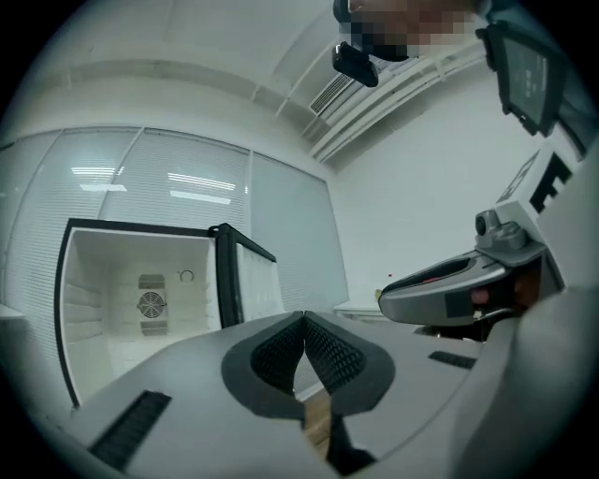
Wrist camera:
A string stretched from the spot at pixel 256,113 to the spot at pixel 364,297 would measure 2.67 m.
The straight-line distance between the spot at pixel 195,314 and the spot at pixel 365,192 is 1.96 m.
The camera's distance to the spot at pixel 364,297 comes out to 1.42 m.
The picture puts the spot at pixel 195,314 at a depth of 0.38 m.
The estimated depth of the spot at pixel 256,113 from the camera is 1.47 m.
